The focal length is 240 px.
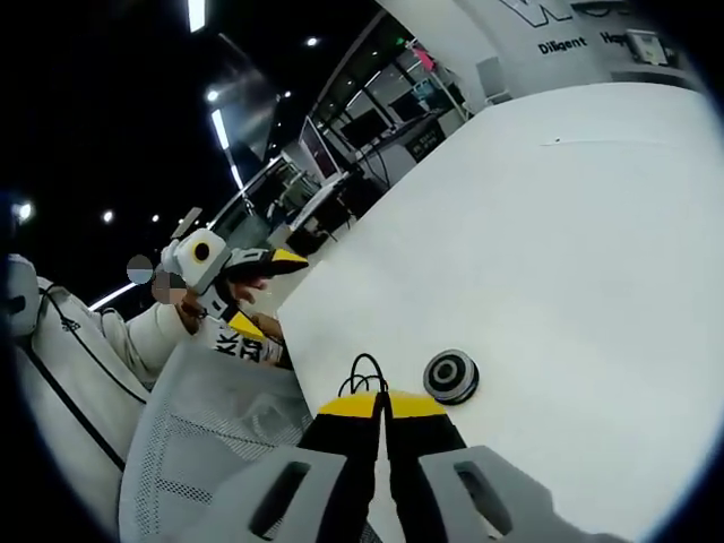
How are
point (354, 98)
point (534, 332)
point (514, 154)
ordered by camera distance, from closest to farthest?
point (534, 332) < point (514, 154) < point (354, 98)

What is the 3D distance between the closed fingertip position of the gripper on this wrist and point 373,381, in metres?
0.113

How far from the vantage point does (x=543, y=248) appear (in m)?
0.195

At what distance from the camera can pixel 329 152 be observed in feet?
2.272

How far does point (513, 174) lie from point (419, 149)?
198.1cm

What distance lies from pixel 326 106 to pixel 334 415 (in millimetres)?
5583

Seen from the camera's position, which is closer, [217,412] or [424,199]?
[217,412]

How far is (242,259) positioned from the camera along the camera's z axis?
28.7 centimetres

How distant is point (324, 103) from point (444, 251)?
5.411 meters

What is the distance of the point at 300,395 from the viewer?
31.7 centimetres

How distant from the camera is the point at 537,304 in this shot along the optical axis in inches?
6.50

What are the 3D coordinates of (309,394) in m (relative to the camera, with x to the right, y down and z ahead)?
(-0.081, 0.152, 0.279)

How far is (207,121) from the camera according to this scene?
7.732ft

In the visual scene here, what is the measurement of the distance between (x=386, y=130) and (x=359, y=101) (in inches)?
73.65

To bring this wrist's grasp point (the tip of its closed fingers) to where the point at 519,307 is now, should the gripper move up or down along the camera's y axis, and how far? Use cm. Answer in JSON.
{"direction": "up", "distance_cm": 3.6}

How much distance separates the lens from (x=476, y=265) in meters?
0.249

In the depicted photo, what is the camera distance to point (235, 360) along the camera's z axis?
30.1 cm

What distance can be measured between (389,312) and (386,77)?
4213mm

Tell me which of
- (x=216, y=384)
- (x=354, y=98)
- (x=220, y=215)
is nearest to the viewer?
(x=216, y=384)

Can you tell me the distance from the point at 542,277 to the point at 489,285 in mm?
56

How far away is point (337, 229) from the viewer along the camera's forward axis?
3937mm

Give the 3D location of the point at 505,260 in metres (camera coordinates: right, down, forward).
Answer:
(0.139, -0.018, 0.223)

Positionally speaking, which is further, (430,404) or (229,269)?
(229,269)

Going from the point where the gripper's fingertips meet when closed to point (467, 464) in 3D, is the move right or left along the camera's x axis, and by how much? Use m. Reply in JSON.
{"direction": "right", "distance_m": 0.022}

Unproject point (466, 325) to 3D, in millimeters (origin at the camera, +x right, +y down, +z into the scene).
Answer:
(87, 44, 206)

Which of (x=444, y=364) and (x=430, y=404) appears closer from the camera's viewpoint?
(x=430, y=404)

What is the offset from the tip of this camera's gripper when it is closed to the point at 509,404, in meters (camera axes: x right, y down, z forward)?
(0.092, 0.026, 0.004)
